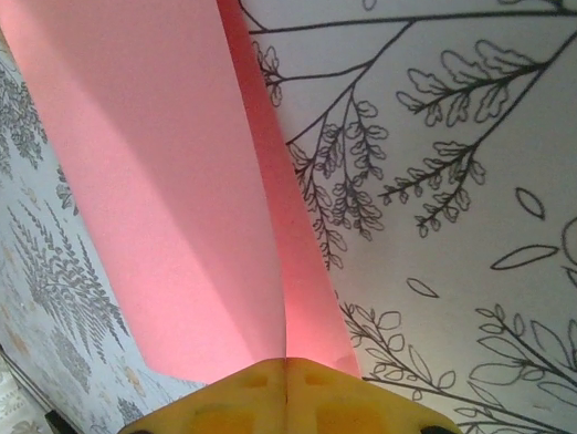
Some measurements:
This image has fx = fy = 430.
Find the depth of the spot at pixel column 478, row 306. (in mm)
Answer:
Approximately 68 mm.
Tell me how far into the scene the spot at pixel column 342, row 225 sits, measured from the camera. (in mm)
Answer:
Approximately 80 mm.
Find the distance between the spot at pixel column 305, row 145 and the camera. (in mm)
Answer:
Approximately 78 mm.
